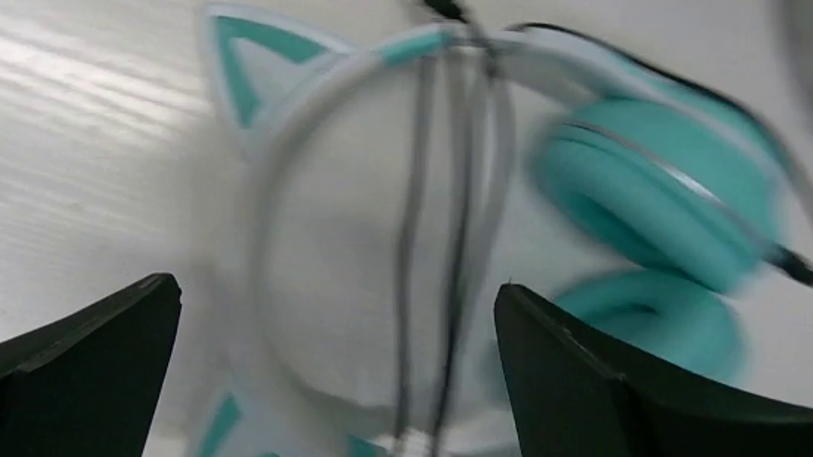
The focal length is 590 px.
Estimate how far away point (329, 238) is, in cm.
23.1
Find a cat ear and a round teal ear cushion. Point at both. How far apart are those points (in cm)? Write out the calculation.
Cat ear: at (259, 52), depth ≈ 20.6 cm
Round teal ear cushion: at (660, 313), depth ≈ 20.8 cm
Difference across the image ≈ 17.0 cm
Depth difference = 20.8 - 20.6 = 0.2 cm
Straight-line distance = √(difference across the image² + depth difference²) = √(17.0² + 0.2²) = 17.0 cm
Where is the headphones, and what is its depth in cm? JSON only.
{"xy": [663, 168], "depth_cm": 18.9}
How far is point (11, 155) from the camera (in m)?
0.198
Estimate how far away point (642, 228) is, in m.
0.201
